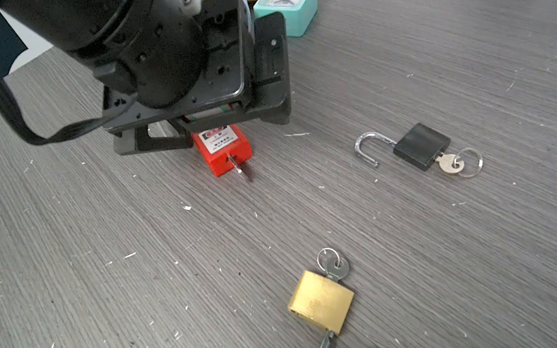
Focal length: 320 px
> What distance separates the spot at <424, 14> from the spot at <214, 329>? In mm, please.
~381 millimeters
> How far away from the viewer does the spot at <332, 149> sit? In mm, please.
~285 millimeters
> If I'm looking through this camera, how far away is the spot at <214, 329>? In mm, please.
~206 millimeters
